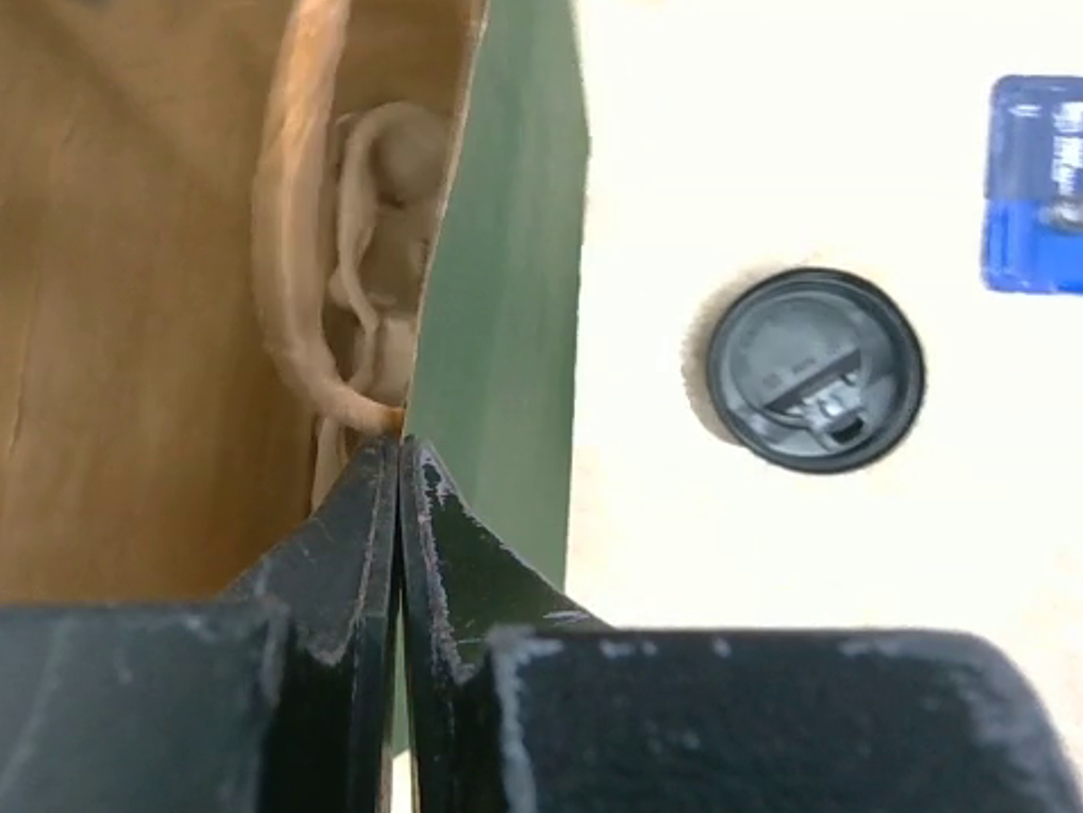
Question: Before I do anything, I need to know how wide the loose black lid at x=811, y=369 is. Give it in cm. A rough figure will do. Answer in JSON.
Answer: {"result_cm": 9}

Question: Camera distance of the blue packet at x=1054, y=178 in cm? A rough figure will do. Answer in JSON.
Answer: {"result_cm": 42}

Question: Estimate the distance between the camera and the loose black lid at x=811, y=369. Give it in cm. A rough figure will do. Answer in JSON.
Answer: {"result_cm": 41}

